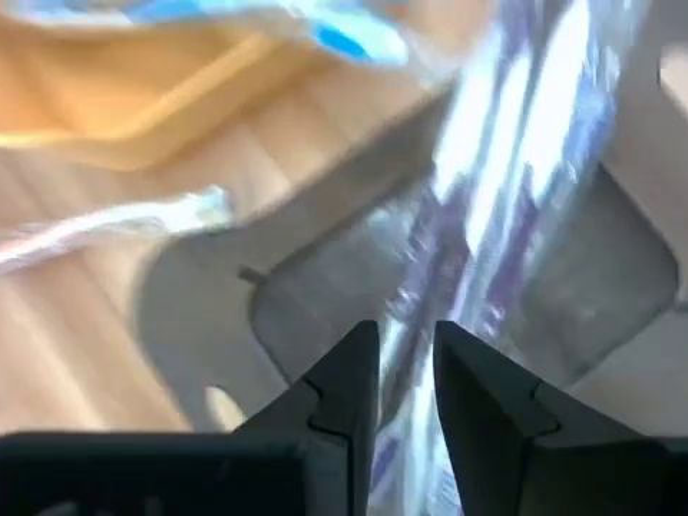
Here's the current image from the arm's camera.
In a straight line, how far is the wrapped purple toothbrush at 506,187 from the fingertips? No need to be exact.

7 centimetres.

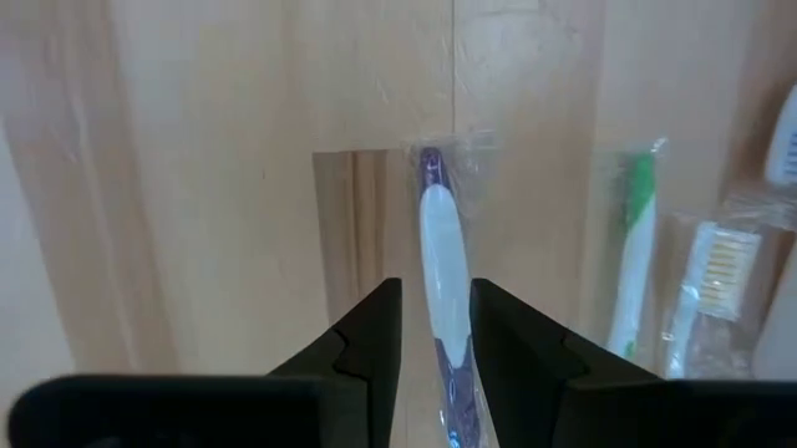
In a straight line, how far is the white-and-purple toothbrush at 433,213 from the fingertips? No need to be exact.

3 centimetres.

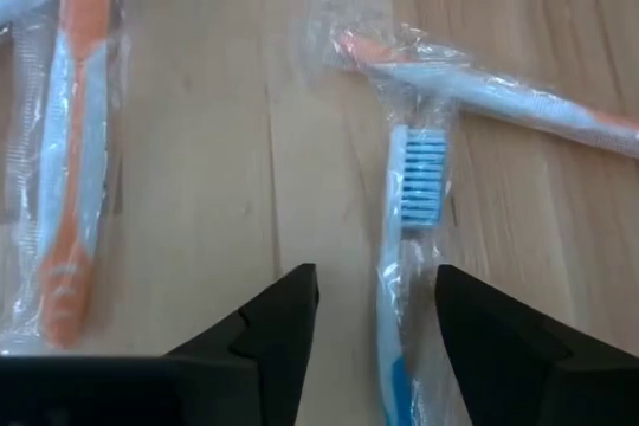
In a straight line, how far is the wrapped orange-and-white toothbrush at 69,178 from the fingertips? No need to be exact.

8 centimetres.

